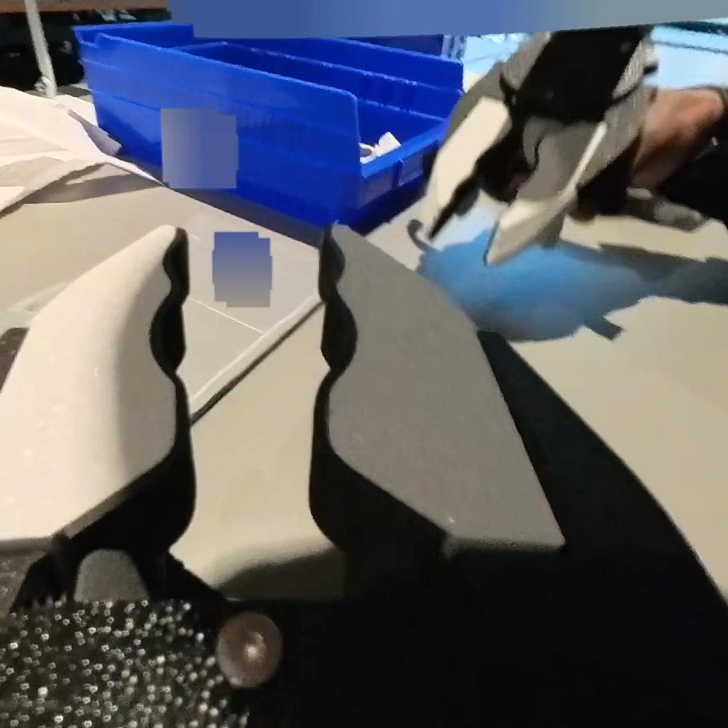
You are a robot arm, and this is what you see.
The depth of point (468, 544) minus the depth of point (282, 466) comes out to -158 mm.
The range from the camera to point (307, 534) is 208 mm.
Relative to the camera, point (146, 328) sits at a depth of 87 mm.
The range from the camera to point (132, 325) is 87 mm.
